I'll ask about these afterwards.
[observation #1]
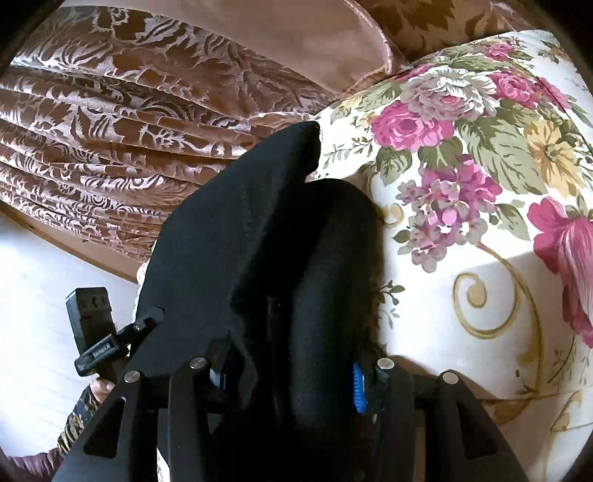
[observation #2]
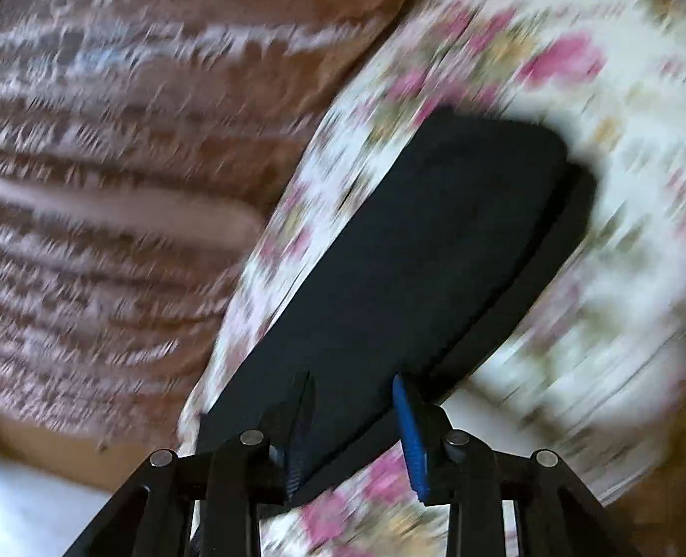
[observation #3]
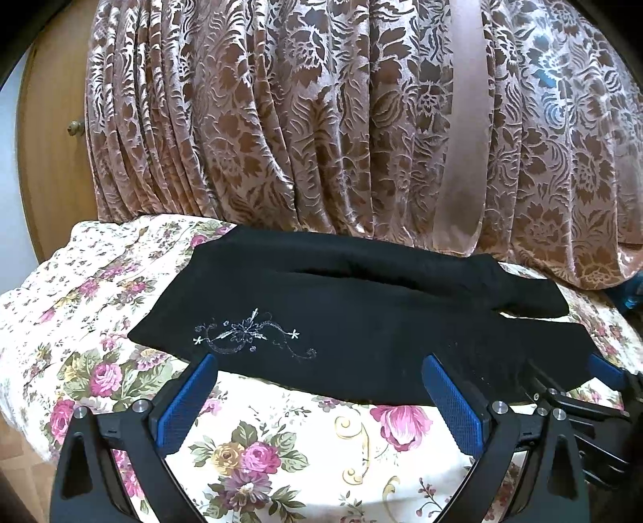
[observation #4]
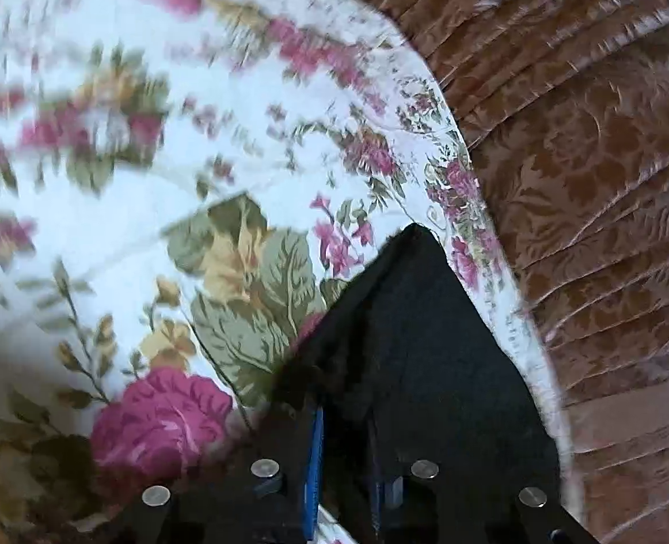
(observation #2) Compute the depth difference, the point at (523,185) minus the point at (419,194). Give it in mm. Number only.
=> -61
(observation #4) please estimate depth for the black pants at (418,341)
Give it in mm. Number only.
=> 218
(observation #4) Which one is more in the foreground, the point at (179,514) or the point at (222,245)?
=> point at (179,514)
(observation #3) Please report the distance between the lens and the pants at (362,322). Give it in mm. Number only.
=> 301
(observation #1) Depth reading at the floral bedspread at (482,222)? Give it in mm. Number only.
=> 73
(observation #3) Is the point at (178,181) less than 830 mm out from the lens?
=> Yep
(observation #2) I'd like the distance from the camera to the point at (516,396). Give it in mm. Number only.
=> 103
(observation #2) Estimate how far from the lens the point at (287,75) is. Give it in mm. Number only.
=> 420
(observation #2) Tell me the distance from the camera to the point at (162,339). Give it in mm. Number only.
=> 695
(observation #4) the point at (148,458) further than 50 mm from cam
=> Yep
